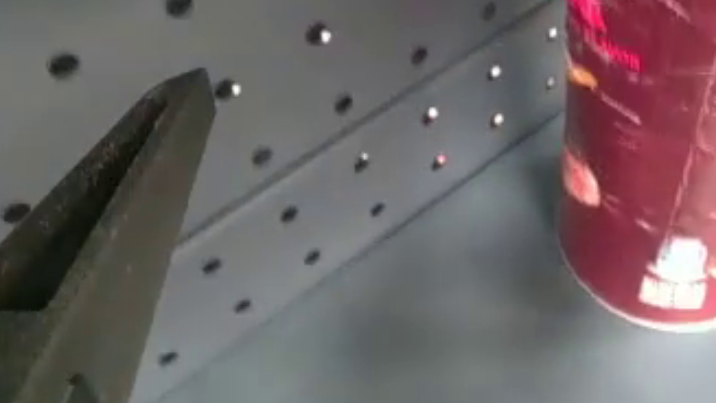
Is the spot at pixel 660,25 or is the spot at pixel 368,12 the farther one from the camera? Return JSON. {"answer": "spot at pixel 368,12"}
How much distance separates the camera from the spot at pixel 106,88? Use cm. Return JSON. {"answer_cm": 14.4}
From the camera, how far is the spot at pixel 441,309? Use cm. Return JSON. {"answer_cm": 21.8}
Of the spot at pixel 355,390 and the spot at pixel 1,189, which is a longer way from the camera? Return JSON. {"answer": "spot at pixel 355,390"}
